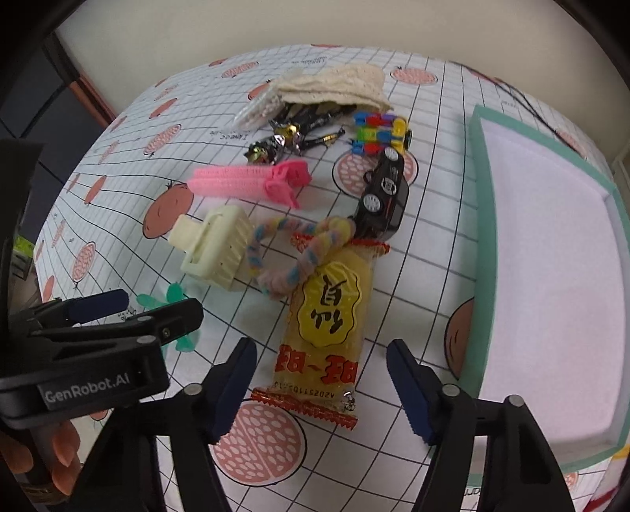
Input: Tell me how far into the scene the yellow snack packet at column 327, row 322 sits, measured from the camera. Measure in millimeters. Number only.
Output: 126
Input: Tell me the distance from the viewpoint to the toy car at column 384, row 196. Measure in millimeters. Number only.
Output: 139
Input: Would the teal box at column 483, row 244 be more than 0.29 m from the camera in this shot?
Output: No
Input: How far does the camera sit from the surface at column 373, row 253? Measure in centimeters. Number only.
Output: 14
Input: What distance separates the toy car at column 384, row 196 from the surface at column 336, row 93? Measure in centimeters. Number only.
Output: 13
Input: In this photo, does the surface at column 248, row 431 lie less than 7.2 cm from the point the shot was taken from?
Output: No
